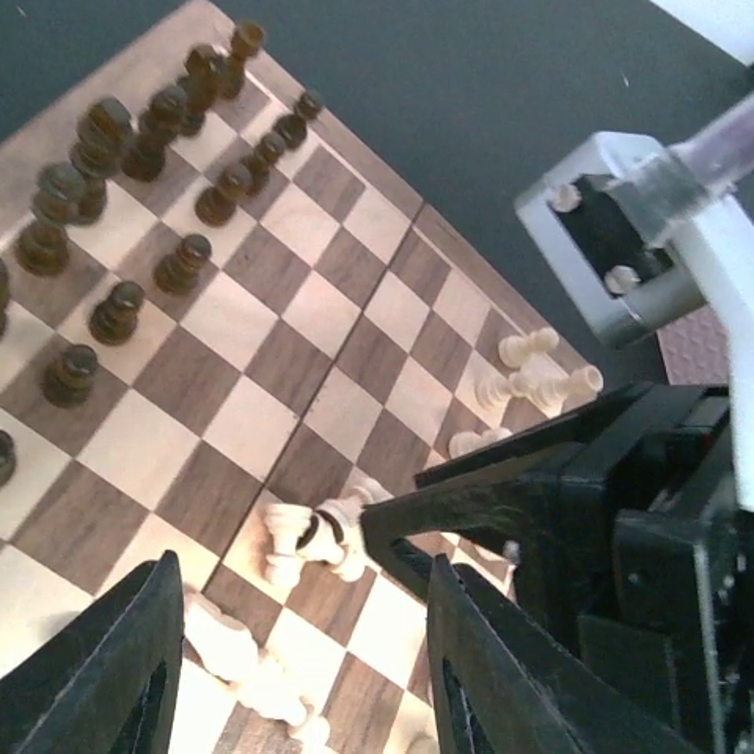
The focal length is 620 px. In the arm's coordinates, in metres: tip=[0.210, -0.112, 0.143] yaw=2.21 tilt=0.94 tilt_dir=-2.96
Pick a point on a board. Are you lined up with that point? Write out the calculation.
Board: at (330, 344)
Where the gripper would land if lowered vertically: (119, 603)
Offset right in the picture: about 0.075 m
Offset up in the picture: about 0.103 m
Picture right, in the arm's axes = (cos(yaw), sin(yaw)) = (cos(2.21), sin(2.21)) = (-0.597, 0.803)
Picture up, in the arm's axes = (-sin(yaw), cos(yaw)) = (-0.803, -0.597)
Move = offset right * picture right + offset up * picture up = 0.075 * (-0.597, 0.803) + 0.103 * (-0.803, -0.597) = (-0.127, -0.001) m
Target = tip + move = (0.210, -0.112) + (-0.127, -0.001) = (0.083, -0.113) m
Length of the move = sqrt((-0.127)^2 + (-0.001)^2) = 0.127 m
Lined up (within 0.02 m)? 0.127 >= 0.02, so no
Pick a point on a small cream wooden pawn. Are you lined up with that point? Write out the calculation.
Small cream wooden pawn: at (516, 349)
Where the gripper would land if lowered vertically: (119, 603)
Offset right in the picture: about 0.177 m
Offset up in the picture: about 0.119 m
Picture right, in the arm's axes = (cos(yaw), sin(yaw)) = (cos(2.21), sin(2.21)) = (-0.597, 0.803)
Picture up, in the arm's axes = (-sin(yaw), cos(yaw)) = (-0.803, -0.597)
Move = offset right * picture right + offset up * picture up = 0.177 * (-0.597, 0.803) + 0.119 * (-0.803, -0.597) = (-0.201, 0.071) m
Target = tip + move = (0.210, -0.112) + (-0.201, 0.071) = (0.009, -0.041) m
Length of the move = sqrt((-0.201)^2 + 0.071^2) = 0.213 m
Lined up (within 0.02 m)? 0.213 >= 0.02, so no
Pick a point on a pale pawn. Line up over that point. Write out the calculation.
Pale pawn: at (495, 388)
Where the gripper would land if lowered vertically: (119, 603)
Offset right in the picture: about 0.160 m
Offset up in the picture: about 0.096 m
Picture right, in the arm's axes = (cos(yaw), sin(yaw)) = (cos(2.21), sin(2.21)) = (-0.597, 0.803)
Picture up, in the arm's axes = (-sin(yaw), cos(yaw)) = (-0.803, -0.597)
Move = offset right * picture right + offset up * picture up = 0.160 * (-0.597, 0.803) + 0.096 * (-0.803, -0.597) = (-0.173, 0.071) m
Target = tip + move = (0.210, -0.112) + (-0.173, 0.071) = (0.037, -0.041) m
Length of the move = sqrt((-0.173)^2 + 0.071^2) = 0.187 m
Lined up to begin with (within 0.02 m)? 0.187 >= 0.02, so no
